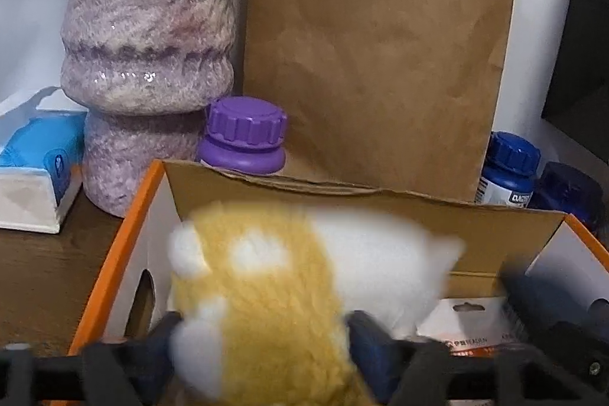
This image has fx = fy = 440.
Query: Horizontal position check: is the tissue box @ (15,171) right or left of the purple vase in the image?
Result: Left.
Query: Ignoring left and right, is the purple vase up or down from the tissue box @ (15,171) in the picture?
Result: Up.
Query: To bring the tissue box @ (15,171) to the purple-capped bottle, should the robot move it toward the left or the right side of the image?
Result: Right.
